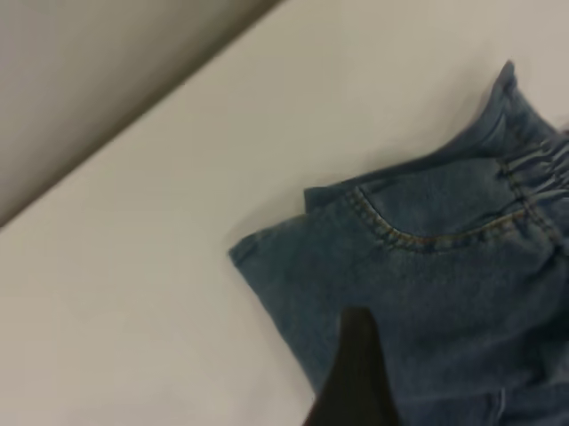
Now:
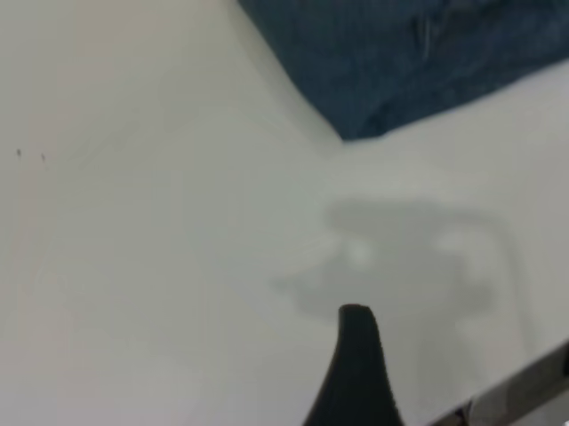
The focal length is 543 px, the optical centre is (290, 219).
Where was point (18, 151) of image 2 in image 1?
out of view
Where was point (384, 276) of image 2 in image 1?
out of view
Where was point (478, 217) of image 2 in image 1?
out of view
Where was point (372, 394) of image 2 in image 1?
on the gripper
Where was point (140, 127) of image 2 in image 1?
out of view
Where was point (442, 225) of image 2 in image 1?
out of view
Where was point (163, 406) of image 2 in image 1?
out of view
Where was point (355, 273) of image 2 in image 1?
out of view
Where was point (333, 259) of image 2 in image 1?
out of view
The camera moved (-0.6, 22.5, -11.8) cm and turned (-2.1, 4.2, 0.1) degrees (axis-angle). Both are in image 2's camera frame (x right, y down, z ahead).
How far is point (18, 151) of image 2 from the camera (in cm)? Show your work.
Match in image 1: out of view, so can't triangulate
Depth ≈ 46.5 cm
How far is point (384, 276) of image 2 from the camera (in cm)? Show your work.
Match in image 1: out of view, so can't triangulate
Depth ≈ 44.4 cm
